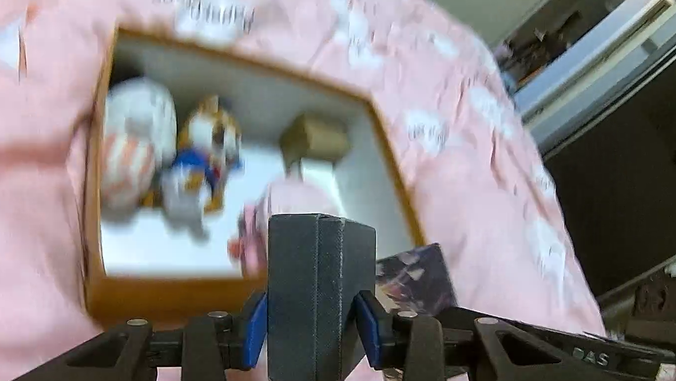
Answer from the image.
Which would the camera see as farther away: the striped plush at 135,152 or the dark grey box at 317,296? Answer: Between the striped plush at 135,152 and the dark grey box at 317,296, the one lying at greater depth is the striped plush.
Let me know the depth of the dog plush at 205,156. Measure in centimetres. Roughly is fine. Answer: Seen from the camera, the dog plush at 205,156 lies at a depth of 33 centimetres.
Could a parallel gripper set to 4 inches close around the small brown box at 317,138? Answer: Yes
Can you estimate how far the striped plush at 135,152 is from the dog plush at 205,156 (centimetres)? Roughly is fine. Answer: The direct distance between the dog plush at 205,156 and the striped plush at 135,152 works out to 7 centimetres.
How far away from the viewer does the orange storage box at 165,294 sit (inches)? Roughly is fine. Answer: In this image, the depth of the orange storage box at 165,294 is roughly 8 inches.
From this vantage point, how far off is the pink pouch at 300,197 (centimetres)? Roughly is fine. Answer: From the lens, the pink pouch at 300,197 is about 36 centimetres away.
